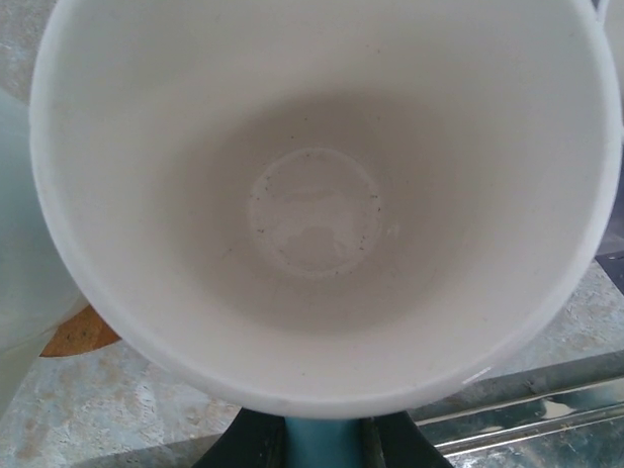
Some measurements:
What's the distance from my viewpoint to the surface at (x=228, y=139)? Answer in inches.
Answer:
About 4.5 inches.
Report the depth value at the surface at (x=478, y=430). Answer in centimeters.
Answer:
16.8 centimeters from the camera.
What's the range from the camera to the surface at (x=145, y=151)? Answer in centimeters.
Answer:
8.4 centimeters, roughly.
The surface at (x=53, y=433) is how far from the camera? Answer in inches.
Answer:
That's 6.6 inches.
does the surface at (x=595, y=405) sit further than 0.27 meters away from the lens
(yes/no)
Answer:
no
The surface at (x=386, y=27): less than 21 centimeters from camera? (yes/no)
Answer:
yes
